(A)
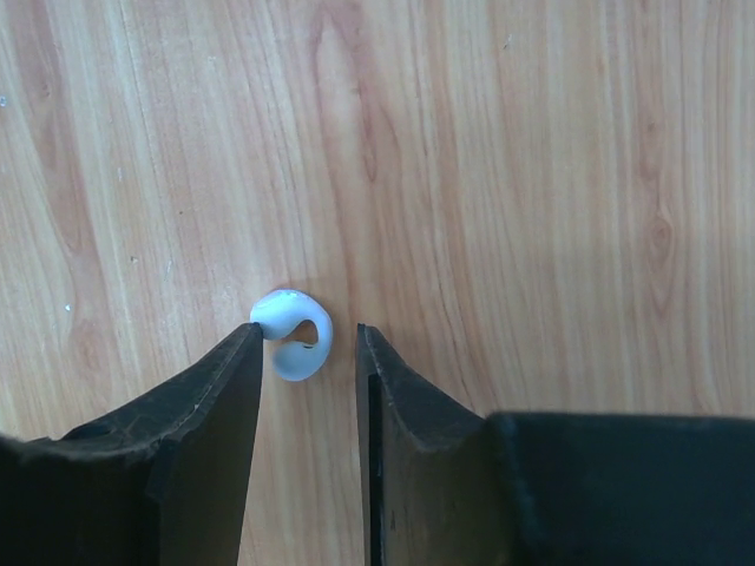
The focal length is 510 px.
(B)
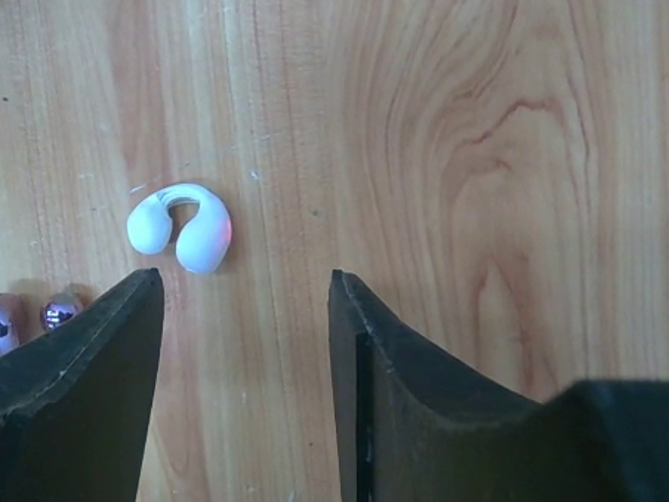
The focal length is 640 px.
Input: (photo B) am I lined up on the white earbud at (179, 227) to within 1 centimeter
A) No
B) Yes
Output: A) No
